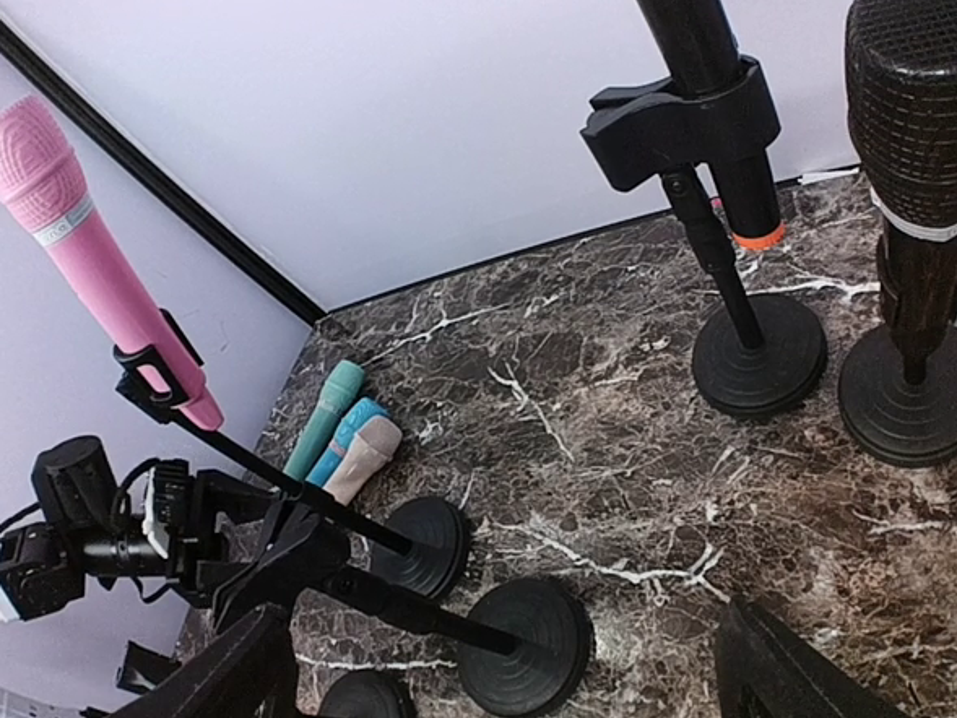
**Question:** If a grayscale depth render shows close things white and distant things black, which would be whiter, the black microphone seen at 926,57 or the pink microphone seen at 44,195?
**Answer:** The black microphone.

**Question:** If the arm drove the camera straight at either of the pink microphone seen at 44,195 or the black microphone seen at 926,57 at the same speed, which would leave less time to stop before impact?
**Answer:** The black microphone.

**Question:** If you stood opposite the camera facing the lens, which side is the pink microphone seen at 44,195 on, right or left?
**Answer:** Right.

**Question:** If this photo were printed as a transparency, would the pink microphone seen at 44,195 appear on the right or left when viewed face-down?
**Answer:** Right.

